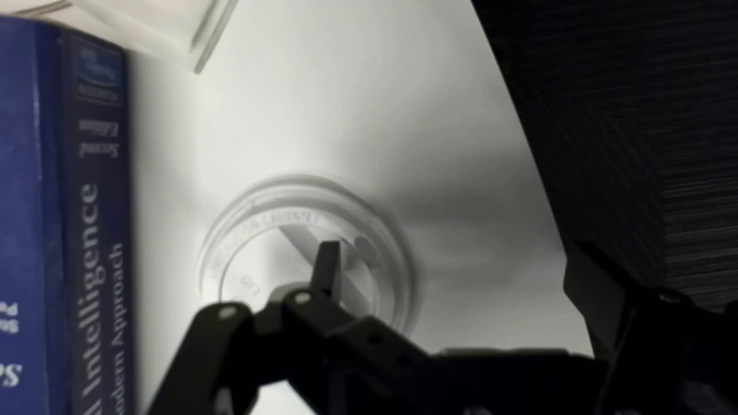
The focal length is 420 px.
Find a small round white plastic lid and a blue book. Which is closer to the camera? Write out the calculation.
Small round white plastic lid: pixel (296, 212), depth: about 17.0 cm
Blue book: pixel (65, 214), depth: about 13.8 cm
Depths: 13.8 < 17.0
Closer: blue book
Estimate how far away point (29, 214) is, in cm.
13.3
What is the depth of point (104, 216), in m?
0.16
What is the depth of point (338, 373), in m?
0.10
